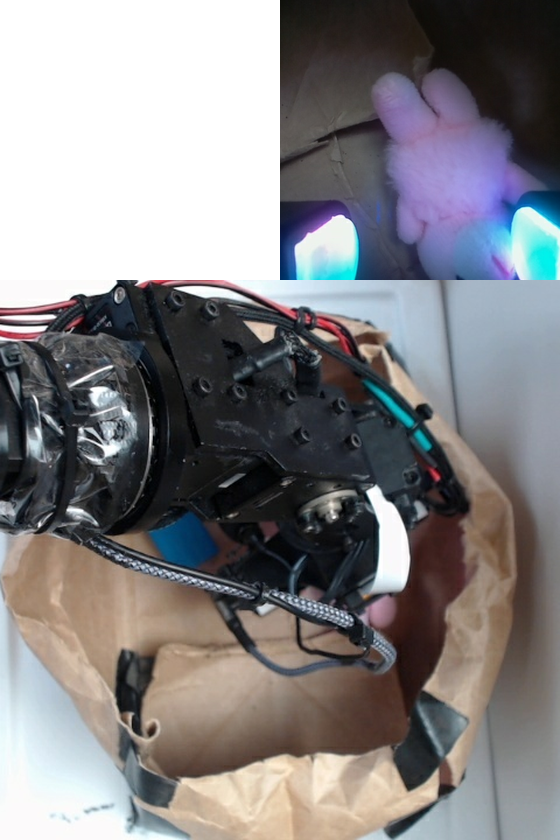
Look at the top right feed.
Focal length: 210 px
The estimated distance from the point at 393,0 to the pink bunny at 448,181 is 9.0cm.
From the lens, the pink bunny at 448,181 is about 6.3cm away.
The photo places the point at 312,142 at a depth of 8.9cm.
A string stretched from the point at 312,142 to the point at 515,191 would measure 8.1cm.
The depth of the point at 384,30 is 9.8cm.
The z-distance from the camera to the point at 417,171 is 6.5cm.
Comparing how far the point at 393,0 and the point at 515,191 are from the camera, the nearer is the point at 515,191.
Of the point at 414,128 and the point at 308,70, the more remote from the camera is the point at 308,70.
